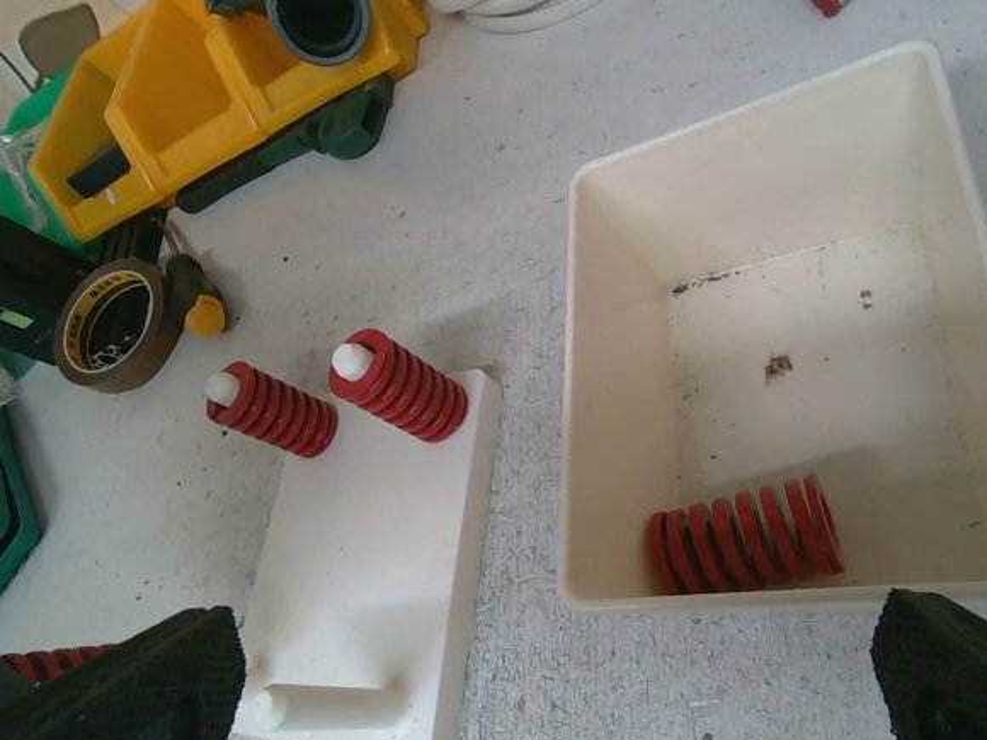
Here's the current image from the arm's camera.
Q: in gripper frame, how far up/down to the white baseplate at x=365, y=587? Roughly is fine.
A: 12 centimetres down
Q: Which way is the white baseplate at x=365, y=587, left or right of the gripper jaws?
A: Left
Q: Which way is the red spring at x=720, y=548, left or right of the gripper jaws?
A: Right
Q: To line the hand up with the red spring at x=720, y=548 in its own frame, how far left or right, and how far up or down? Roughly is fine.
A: 5 centimetres right, 5 centimetres down
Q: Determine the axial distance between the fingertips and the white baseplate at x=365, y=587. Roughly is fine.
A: 14 centimetres
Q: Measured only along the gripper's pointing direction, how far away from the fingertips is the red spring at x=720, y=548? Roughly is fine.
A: 9 centimetres
